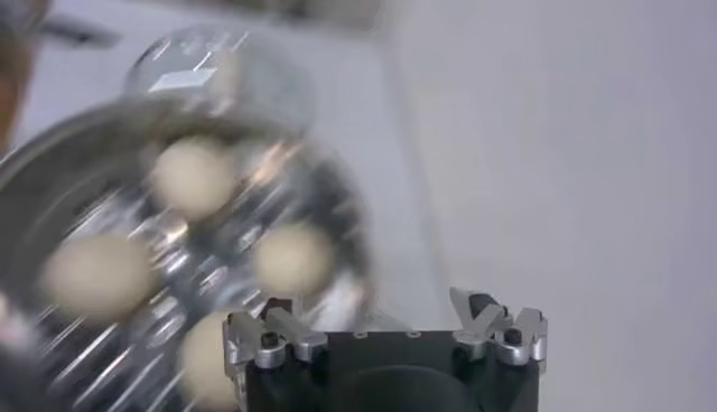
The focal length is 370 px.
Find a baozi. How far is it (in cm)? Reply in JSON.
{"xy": [193, 176], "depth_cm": 35.1}
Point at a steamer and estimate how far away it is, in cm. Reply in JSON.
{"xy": [45, 146], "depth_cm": 28.8}
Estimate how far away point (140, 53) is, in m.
0.61
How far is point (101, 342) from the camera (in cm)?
30.4
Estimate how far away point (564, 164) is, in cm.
41.0
